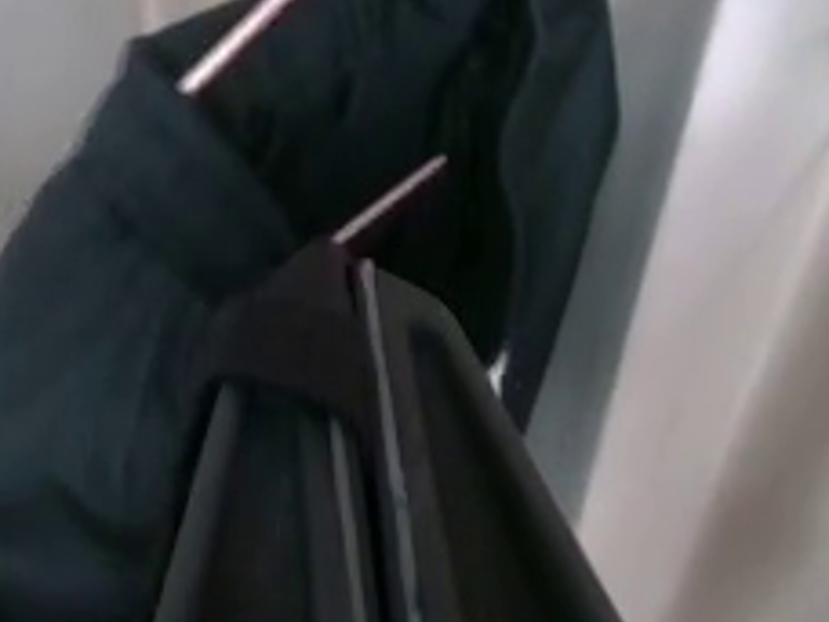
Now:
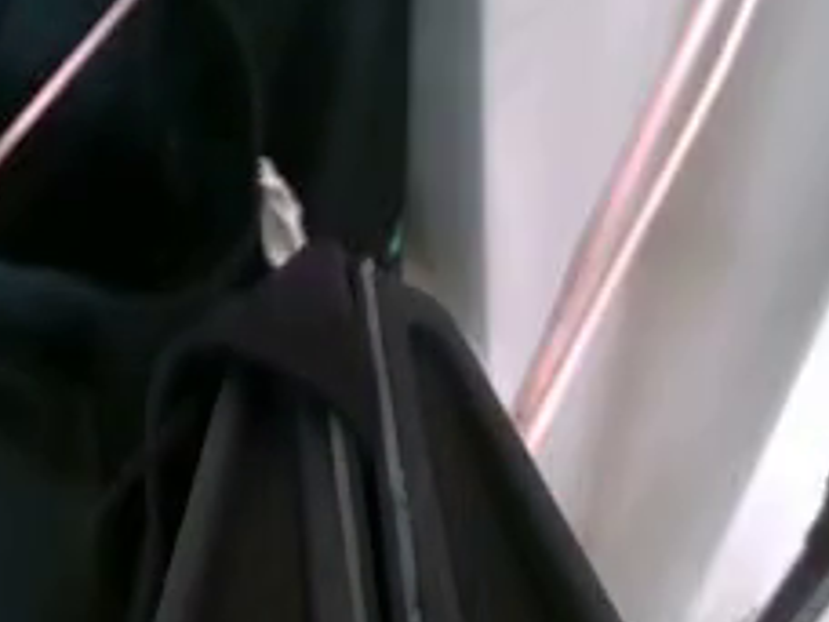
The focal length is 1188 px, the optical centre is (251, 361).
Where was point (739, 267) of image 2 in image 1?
[812, 553]
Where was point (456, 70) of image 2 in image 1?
[620, 316]
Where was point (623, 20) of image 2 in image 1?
[757, 313]
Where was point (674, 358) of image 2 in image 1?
out of view
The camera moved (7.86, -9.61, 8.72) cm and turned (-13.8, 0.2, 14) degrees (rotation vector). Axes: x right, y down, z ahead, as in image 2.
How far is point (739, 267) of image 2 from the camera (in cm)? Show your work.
Same point in image 1: (812, 553)
Lens distortion: small
With the camera's turn undone = (812, 553) rotated by (13.8, -0.2, -14) degrees = (804, 127)
Shift in y = 127 - 267 = -140 px
Pixels from centre = 127 - 361 = -234 px
Depth = (focal length * move down - pixels from centre * move ahead) / shift = (1188 * (-9.61) - (-234) * 8.72) / (-140) = (-11416.68 - (-2040.48)) / (-140) = -9376.2 / (-140) = 67.0 cm
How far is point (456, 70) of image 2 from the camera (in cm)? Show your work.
Same point in image 1: (620, 316)
Lens distortion: small
With the camera's turn undone = (620, 316) rotated by (13.8, -0.2, -14) degrees = (574, -70)
Shift in y = -70 - 70 = -140 px
Pixels from centre = -70 - 361 = -431 px
Depth = (focal length * move down - pixels from centre * move ahead) / shift = (1188 * (-9.61) - (-431) * 8.72) / (-140) = (-11416.68 - (-3758.32)) / (-140) = -7658.36 / (-140) = 54.7 cm
